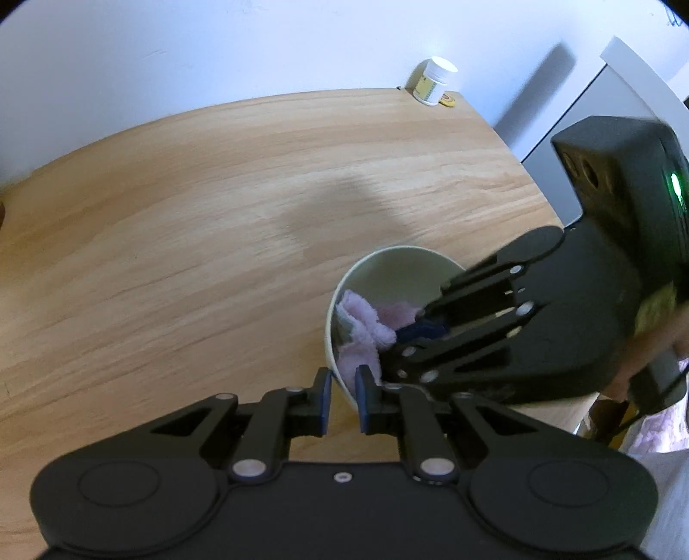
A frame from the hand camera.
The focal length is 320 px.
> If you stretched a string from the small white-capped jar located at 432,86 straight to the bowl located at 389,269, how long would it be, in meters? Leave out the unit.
0.336
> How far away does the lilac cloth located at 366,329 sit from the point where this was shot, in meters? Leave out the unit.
0.178
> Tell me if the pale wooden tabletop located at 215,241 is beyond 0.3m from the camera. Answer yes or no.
No.
